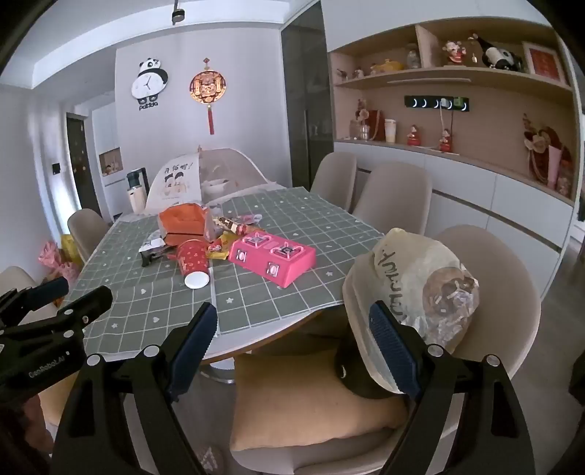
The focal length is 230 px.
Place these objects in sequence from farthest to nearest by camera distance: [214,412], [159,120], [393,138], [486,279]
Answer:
[159,120] > [393,138] > [214,412] > [486,279]

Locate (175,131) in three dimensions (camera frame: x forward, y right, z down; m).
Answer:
(1.784, -1.147, -1.128)

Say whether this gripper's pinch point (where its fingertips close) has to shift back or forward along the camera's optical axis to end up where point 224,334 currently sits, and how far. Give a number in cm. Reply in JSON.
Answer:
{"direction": "forward", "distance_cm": 19.1}

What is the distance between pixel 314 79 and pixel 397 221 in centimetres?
145.8

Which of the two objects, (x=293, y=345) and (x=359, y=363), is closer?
(x=359, y=363)

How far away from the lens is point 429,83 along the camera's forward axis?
922 millimetres

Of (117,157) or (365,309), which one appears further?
(117,157)

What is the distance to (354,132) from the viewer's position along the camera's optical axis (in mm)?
1572

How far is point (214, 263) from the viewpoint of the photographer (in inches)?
19.76

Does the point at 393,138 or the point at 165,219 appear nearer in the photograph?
the point at 165,219

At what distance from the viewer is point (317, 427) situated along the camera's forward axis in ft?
1.144

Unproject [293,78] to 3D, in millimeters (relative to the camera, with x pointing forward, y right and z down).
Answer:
(1819, -1, -1692)

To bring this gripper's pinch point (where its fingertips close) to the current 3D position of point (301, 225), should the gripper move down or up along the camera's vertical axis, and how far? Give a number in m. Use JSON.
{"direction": "up", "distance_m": 0.097}

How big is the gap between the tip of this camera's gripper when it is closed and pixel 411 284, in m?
0.212

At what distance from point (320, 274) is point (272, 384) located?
0.264 metres

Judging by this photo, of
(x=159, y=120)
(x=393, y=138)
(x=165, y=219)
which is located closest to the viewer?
(x=165, y=219)

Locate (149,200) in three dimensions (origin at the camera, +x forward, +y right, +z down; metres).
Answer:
(0.922, -0.695, -0.225)

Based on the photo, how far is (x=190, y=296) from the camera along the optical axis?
1.313 feet

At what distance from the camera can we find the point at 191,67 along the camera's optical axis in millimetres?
1525

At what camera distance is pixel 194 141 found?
1.919m

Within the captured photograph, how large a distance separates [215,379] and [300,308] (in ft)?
2.945

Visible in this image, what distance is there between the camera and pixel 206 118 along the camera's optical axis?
186.5 cm

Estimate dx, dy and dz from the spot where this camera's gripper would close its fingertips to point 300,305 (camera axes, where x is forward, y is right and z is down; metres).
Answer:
(0.242, 0.011, 0.062)

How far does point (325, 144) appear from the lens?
1.748 m

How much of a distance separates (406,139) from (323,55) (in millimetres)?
962

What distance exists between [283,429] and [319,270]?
13.71 inches

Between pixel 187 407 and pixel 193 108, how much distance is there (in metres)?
2.382
